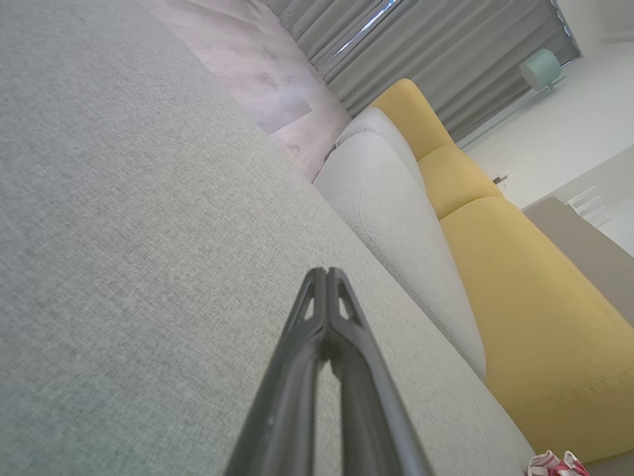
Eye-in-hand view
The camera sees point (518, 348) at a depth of 81.4 cm.
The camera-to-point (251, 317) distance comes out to 19.1 cm.
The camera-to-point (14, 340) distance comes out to 10.8 cm.
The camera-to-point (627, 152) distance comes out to 157.6 cm.
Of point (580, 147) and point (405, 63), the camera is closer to point (580, 147).
